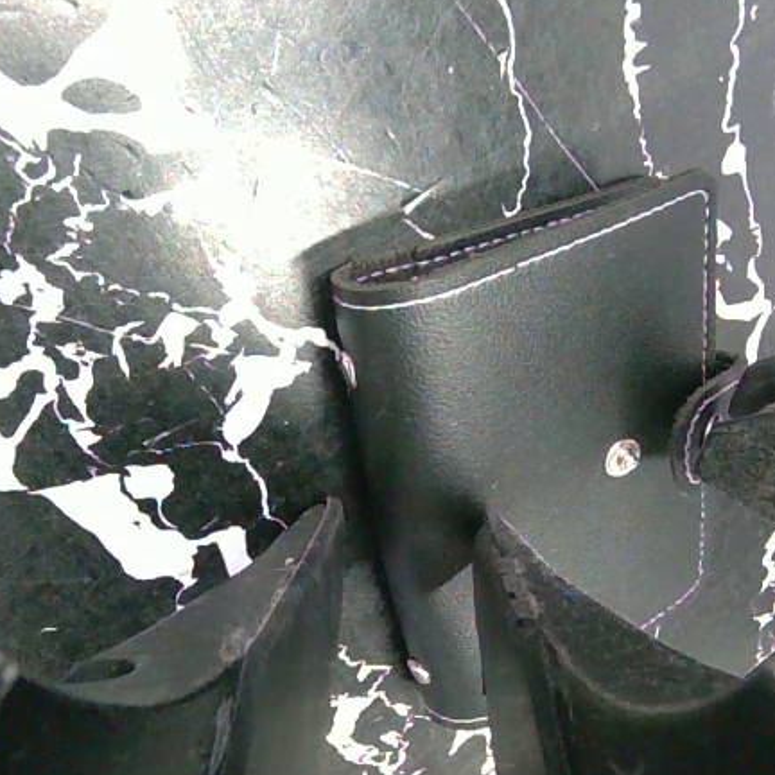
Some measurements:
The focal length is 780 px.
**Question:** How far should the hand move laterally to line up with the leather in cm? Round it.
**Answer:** Right: 2 cm

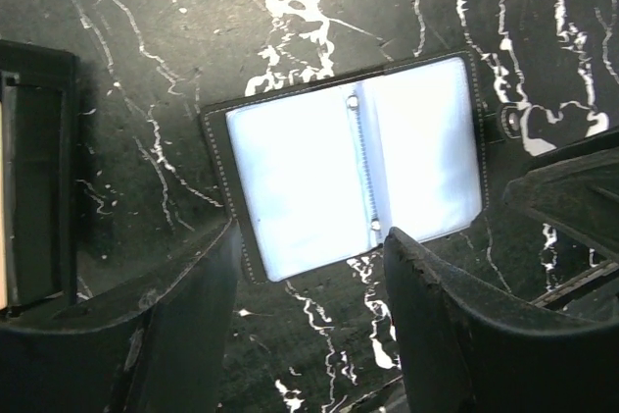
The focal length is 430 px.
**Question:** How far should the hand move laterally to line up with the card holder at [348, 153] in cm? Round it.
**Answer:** Right: 2 cm

